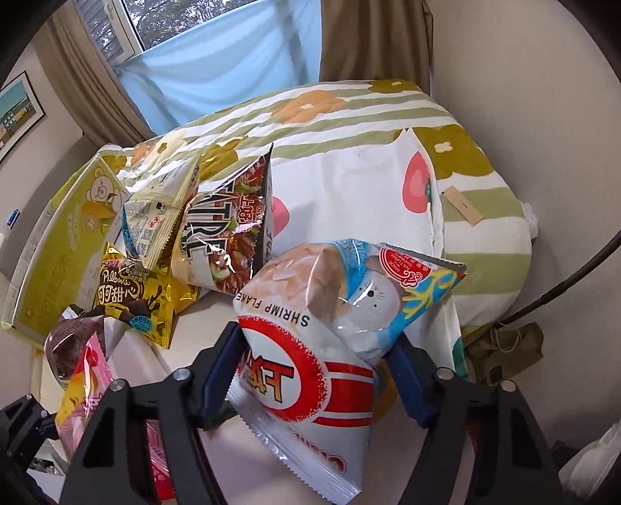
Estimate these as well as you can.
[request] Need to know if the flowered quilt at pixel (349, 116) is further from the camera than the spot at pixel (408, 398).
[reply] yes
[request] Which of the spot at pixel (412, 244) and the spot at pixel (422, 366) is the camera farther from?
[reply] spot at pixel (412, 244)
[request] Would the spot at pixel (168, 405) be farther from the viewpoint than the spot at pixel (392, 222)?
[reply] no
